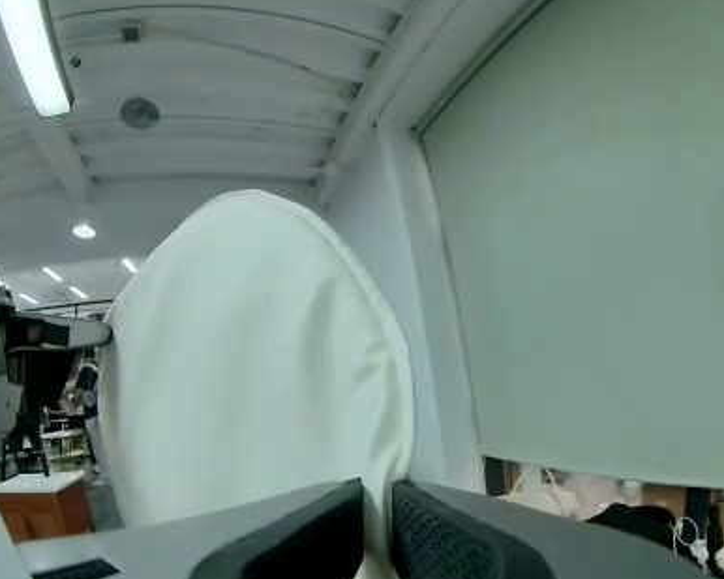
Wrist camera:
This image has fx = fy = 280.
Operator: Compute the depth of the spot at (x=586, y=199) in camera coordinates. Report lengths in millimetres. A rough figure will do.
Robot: 776
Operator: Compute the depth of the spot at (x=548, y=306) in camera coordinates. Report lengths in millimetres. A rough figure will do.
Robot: 890
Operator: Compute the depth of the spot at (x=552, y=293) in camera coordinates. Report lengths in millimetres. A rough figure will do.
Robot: 880
